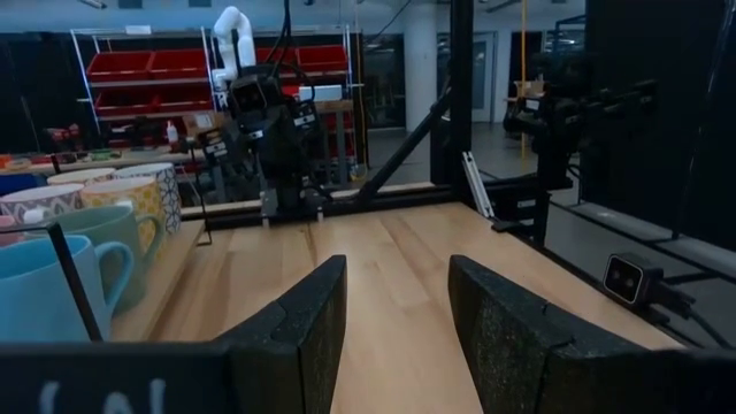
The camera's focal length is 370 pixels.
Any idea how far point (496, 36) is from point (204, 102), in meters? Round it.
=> Straight line: 3.45m.
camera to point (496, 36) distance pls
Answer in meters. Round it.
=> It's roughly 4.51m from the lens.
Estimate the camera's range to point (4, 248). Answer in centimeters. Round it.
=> Looks like 30cm.
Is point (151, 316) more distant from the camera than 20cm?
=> yes
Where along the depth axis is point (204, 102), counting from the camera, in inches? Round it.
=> Estimated at 140in.
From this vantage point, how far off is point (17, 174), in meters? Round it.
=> Roughly 2.47m from the viewpoint.
